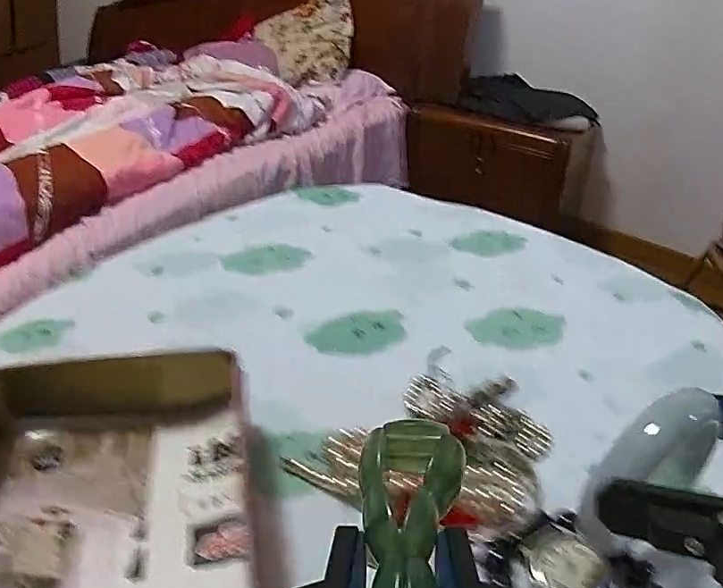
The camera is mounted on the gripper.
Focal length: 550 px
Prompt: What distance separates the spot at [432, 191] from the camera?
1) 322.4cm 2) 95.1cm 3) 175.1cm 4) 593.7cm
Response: 3

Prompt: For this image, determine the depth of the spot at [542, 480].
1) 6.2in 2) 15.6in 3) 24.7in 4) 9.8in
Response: 4

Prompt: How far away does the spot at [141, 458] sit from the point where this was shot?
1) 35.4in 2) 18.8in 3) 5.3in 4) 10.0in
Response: 4

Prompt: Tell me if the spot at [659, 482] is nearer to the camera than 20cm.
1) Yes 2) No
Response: 1

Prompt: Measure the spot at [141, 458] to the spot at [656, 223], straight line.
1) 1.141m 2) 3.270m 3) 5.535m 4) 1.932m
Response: 4

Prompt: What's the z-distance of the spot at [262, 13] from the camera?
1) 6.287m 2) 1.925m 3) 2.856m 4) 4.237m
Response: 2

